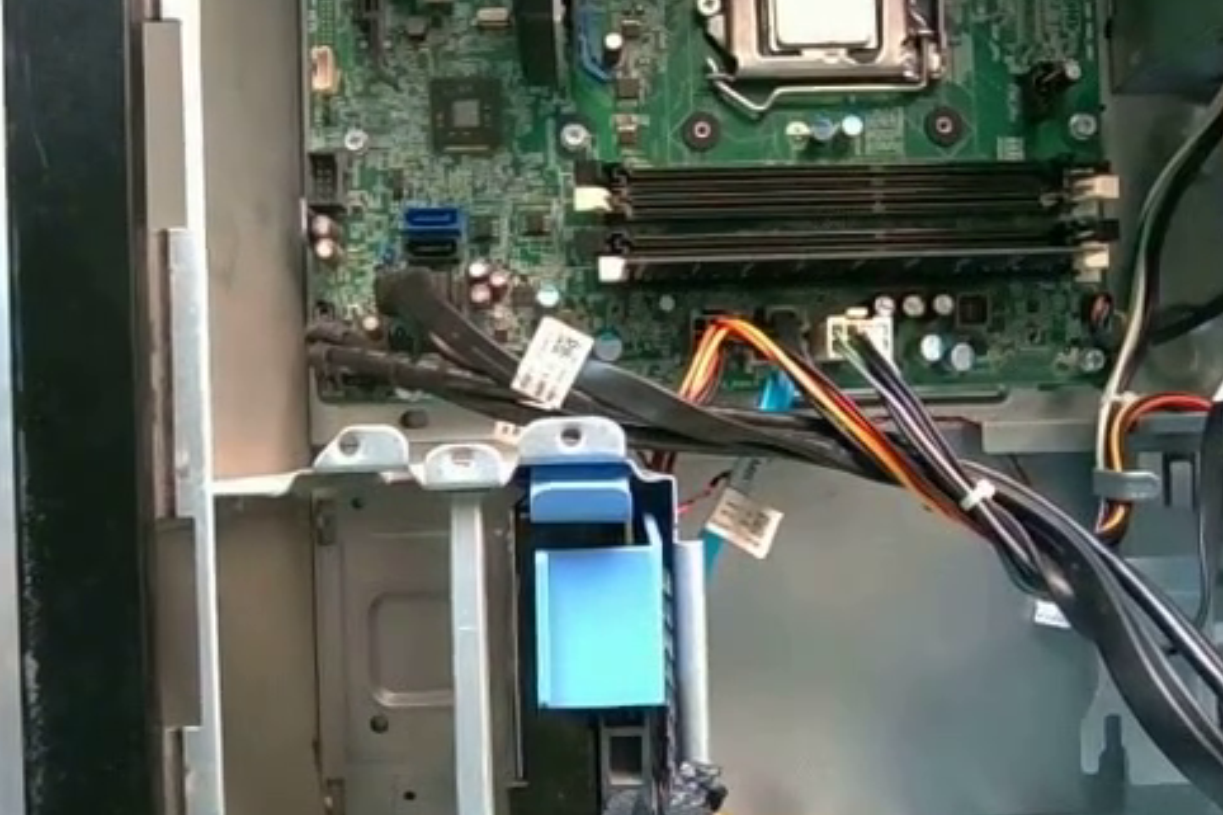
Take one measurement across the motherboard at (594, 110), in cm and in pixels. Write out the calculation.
Actual size: about 24.5 cm
Opposite edges: (308, 110), (1099, 110)
Size in pixels = 1099 - 308 = 791 px
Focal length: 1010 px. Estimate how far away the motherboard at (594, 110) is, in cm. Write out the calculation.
Distance from the camera = focal length * actual size / size in pixels = 1010 * 24.5 / 791 = 31.3 cm
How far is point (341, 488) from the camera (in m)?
0.17
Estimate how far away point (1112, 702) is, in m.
0.26
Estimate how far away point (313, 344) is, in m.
0.29
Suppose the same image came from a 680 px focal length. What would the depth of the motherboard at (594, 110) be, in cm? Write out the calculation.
Distance from the camera = focal length * actual size / size in pixels = 680 * 24.5 / 791 = 21.1 cm
